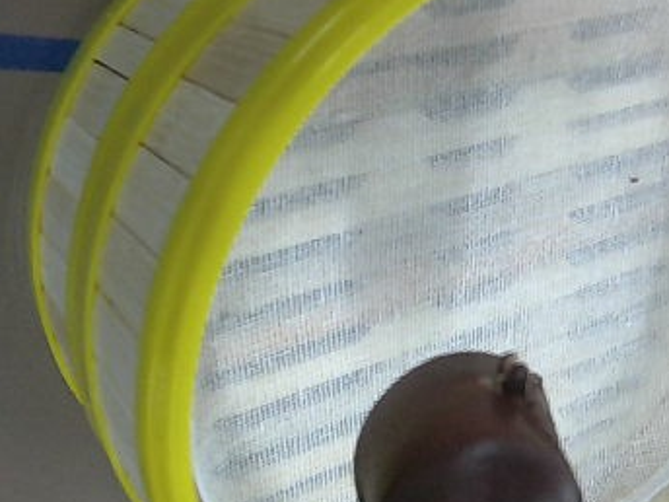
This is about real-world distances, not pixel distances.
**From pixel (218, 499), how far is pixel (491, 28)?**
About 6 inches.

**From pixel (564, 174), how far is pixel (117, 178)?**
About 5 inches.

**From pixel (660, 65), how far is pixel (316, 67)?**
About 5 inches.

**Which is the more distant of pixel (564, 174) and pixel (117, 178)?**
Looks like pixel (564, 174).

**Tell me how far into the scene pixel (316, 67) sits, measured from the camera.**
Approximately 7 inches.

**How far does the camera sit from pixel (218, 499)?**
Roughly 9 inches from the viewpoint.

